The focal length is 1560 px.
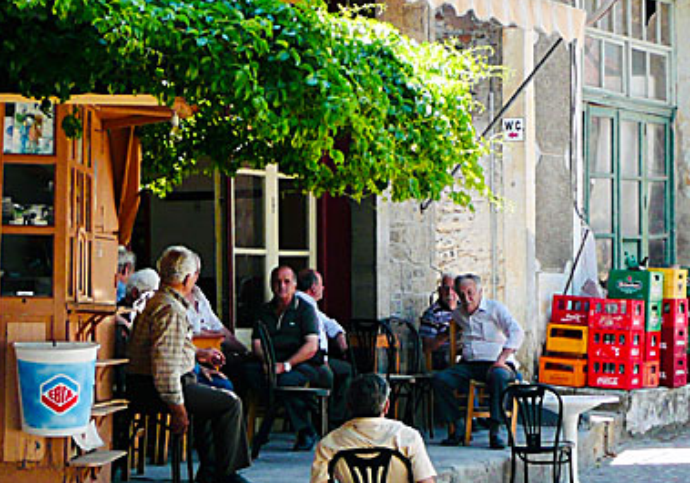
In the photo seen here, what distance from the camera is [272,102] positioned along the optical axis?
6.74 m

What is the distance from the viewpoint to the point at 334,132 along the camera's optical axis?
701cm

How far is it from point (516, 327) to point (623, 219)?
16.0 ft

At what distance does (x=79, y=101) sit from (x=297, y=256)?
488 cm

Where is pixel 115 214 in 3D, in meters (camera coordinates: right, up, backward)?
(-1.17, 0.14, -8.17)

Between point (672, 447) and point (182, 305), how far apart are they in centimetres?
619

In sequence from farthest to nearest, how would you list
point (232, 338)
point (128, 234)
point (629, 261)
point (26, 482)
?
1. point (629, 261)
2. point (232, 338)
3. point (128, 234)
4. point (26, 482)

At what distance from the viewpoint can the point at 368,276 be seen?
1234 centimetres

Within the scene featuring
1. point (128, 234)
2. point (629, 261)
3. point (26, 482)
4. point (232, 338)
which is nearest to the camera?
point (26, 482)

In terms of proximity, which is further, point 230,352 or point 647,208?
point 647,208

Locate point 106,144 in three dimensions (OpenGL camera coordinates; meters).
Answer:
(-1.18, 0.48, -7.95)

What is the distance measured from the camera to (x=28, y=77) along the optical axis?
6652 mm

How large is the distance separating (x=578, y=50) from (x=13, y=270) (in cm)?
785

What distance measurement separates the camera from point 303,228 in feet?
39.6

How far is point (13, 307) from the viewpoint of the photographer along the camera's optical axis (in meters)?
7.20

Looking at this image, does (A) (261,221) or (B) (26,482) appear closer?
(B) (26,482)

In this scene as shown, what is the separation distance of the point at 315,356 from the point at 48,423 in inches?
145

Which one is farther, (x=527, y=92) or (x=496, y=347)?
(x=527, y=92)

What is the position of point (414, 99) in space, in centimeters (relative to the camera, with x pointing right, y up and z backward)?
(33, 67, -742)

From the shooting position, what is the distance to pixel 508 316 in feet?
37.2

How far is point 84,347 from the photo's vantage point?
706 centimetres

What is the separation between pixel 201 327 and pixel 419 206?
3141 mm

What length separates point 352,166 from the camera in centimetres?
728
